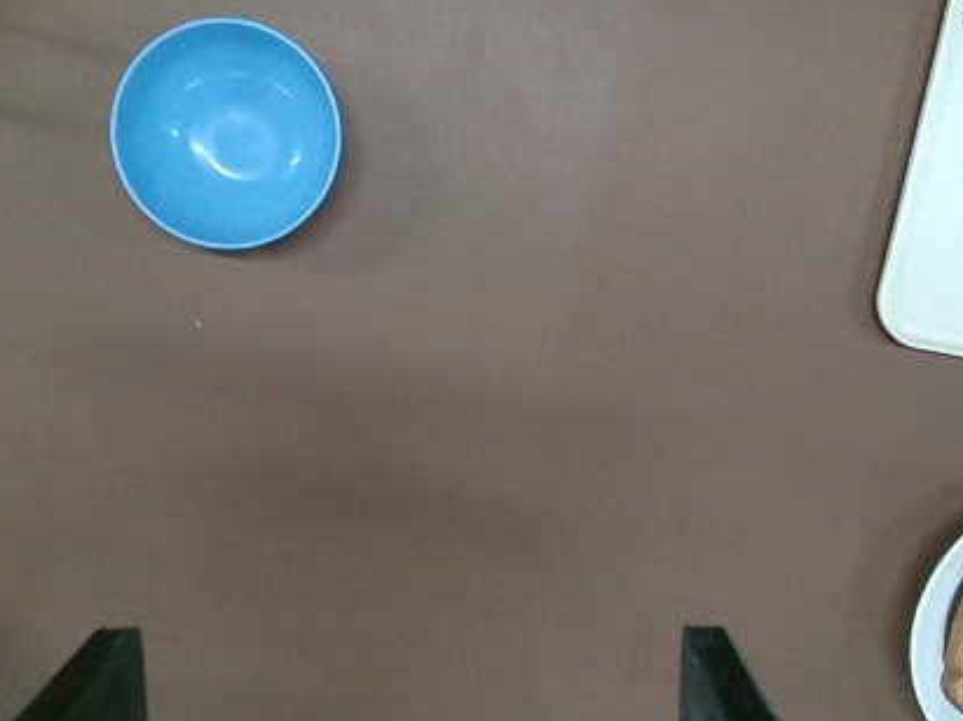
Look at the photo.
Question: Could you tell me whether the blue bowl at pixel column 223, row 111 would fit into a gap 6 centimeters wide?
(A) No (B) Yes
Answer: (A) No

